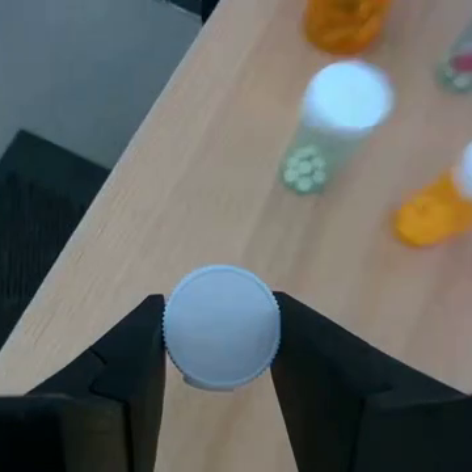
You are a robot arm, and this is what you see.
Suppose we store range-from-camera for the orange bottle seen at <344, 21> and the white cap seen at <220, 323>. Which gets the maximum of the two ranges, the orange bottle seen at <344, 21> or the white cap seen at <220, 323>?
The orange bottle.
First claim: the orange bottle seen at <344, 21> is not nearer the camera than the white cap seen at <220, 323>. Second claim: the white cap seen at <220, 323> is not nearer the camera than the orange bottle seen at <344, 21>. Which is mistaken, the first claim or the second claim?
The second claim.
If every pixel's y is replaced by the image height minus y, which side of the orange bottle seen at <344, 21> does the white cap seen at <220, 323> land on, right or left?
Left.
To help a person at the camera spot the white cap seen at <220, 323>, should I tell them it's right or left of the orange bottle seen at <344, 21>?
Left.
